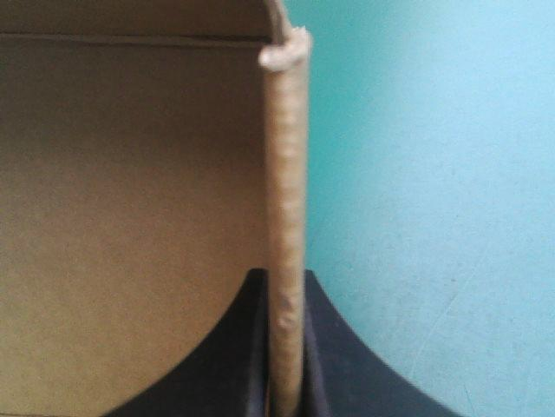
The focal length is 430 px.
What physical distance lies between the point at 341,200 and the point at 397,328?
0.255ft

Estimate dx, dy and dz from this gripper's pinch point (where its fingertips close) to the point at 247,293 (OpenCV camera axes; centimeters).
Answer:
(-0.8, -0.7, -2.0)

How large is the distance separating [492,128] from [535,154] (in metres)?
0.03

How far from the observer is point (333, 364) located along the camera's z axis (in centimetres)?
7.5

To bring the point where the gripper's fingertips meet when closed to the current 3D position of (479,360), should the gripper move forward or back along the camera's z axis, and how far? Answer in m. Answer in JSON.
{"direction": "forward", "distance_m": 0.076}

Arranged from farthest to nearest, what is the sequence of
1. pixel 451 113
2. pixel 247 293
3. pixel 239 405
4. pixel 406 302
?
pixel 451 113
pixel 406 302
pixel 247 293
pixel 239 405

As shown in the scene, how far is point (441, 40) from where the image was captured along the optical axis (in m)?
0.30

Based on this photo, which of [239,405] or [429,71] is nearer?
[239,405]

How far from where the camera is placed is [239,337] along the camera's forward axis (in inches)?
3.28

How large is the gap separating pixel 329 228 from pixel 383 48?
14.6 centimetres

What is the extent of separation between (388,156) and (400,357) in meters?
0.12

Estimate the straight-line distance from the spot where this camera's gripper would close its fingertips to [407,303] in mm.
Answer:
118

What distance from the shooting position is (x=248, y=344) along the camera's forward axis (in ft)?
0.27

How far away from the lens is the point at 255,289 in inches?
4.09

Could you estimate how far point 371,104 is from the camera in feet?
0.94

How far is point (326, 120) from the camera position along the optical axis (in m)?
0.29

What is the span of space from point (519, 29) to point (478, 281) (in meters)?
0.18

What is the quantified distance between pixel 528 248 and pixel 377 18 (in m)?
0.20

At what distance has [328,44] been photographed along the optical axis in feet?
1.05

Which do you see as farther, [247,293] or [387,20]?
[387,20]

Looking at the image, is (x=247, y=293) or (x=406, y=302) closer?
(x=247, y=293)

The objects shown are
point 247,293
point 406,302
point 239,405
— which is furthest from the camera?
point 406,302

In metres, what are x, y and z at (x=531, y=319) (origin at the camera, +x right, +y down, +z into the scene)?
(0.119, 0.061, 0.203)

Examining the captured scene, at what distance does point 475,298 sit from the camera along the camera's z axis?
0.697 feet

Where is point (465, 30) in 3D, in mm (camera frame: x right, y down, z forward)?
(132, -110, 303)

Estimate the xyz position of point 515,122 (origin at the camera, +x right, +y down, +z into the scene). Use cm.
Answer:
(14.3, -4.0, 25.9)

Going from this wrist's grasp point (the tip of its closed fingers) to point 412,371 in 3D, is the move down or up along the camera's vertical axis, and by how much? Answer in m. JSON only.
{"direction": "down", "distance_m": 0.053}
